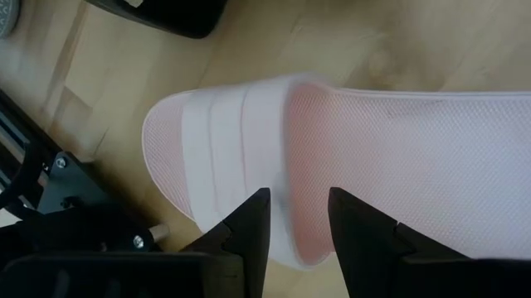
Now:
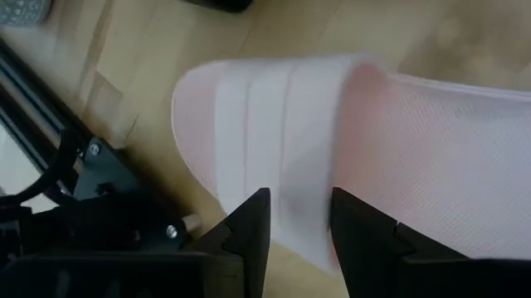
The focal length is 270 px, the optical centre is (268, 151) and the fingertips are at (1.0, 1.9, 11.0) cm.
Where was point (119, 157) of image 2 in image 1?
[86, 171]
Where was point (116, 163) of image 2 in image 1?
[83, 177]
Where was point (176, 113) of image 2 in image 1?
[146, 139]
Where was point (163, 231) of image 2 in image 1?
[130, 241]
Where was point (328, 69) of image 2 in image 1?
[274, 90]
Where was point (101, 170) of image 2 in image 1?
[67, 184]
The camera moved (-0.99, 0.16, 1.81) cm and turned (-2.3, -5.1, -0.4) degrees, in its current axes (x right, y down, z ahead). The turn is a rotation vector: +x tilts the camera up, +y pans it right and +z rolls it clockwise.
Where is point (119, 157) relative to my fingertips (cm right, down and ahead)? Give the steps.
Same point in image 1: (86, 171)
Lens distortion: small
Corrected for the turn = (86, 171) rotated by (2.3, 5.1, 0.4) degrees = (119, 158)
Shift in y = 158 - 157 = 1 px, too small to triangulate
Estimated depth ≈ 21.5 cm
Right of the camera = (x - centre x) · depth / focal length = (119 - 268) · 21.5 / 270 = -11.9 cm
Down from the camera = (y - centre y) · depth / focal length = (157 - 151) · 21.5 / 270 = 0.5 cm
From the fingertips = (right, down, depth) - fingertips = (-11.9, 0.5, 21.5) - (1.0, 1.9, 11.0) = (-12.9, -1.4, 10.5) cm
Would the fingertips close on that exact spot? no
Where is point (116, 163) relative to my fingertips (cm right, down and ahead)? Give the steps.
Same point in image 1: (83, 177)
Lens distortion: small
Corrected for the turn = (83, 177) rotated by (2.3, 5.1, 0.4) degrees = (117, 164)
Shift in x = 117 - 116 = 1 px, too small to triangulate
Estimated depth ≈ 21.2 cm
Right of the camera = (x - centre x) · depth / focal length = (116 - 268) · 21.2 / 270 = -11.9 cm
Down from the camera = (y - centre y) · depth / focal length = (163 - 151) · 21.2 / 270 = 0.9 cm
From the fingertips = (right, down, depth) - fingertips = (-11.9, 0.9, 21.2) - (1.0, 1.9, 11.0) = (-12.9, -1.0, 10.2) cm
Would the fingertips close on that exact spot? no
